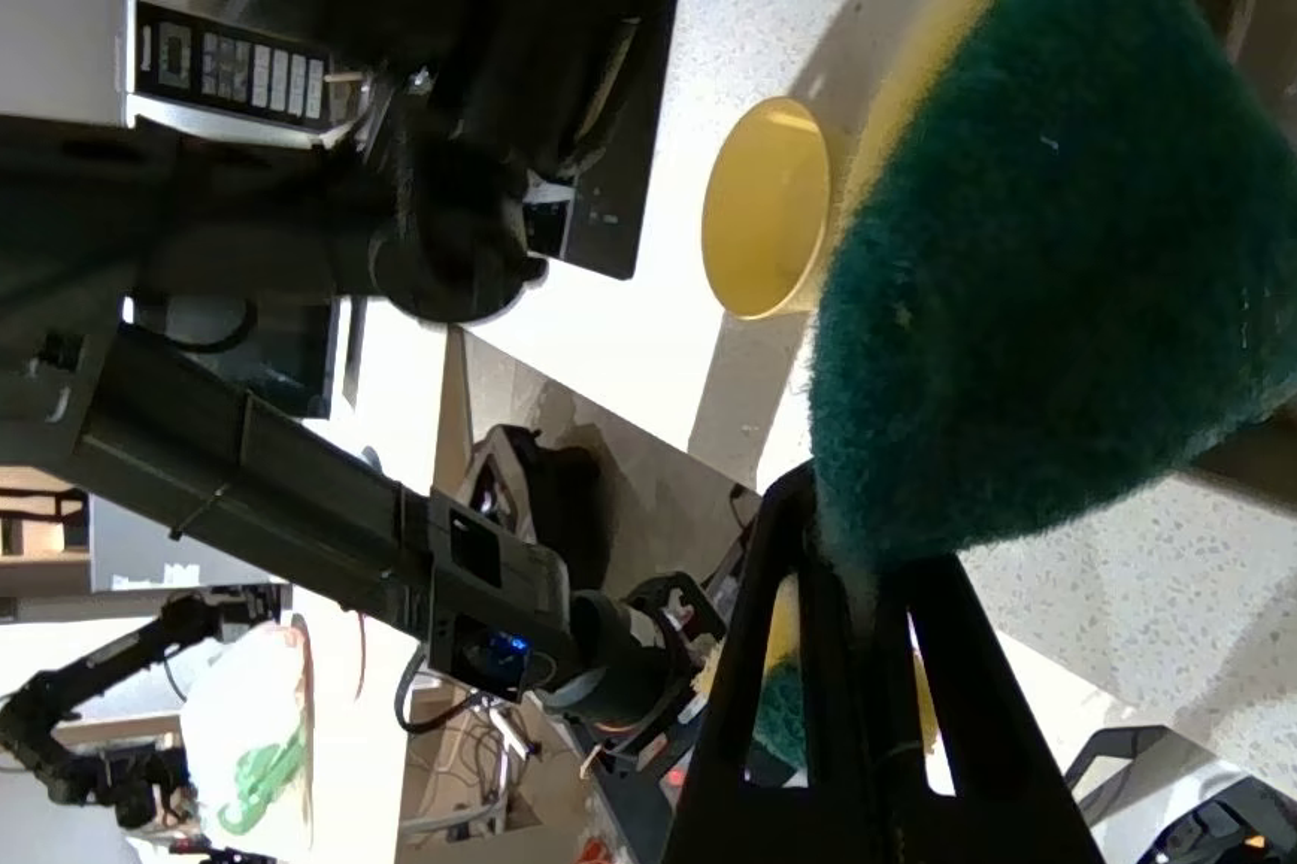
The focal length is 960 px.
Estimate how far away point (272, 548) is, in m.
0.480
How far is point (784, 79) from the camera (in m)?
0.600
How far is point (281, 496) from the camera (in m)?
0.471
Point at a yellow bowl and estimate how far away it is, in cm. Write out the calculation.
Position in the image: (772, 176)
Edge pixels: (756, 318), (782, 99)
Size in pixels = √((782 − 756)² + (318 − 99)²) = 221 px
Actual size ≈ 12.5 cm
Depth = focal length × actual size ÷ size in pixels = 960 × 12.5 ÷ 221 = 54.3 cm
